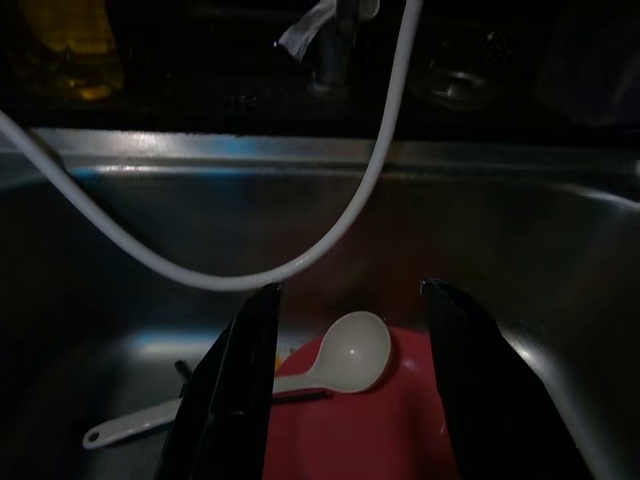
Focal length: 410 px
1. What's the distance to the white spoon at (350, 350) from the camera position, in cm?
Close to 34.4 centimetres.
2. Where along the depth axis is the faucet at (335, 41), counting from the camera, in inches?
About 10.5 inches.
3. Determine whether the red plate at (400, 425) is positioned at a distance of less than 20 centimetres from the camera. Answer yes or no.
No
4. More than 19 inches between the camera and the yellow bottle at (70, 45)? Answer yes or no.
No
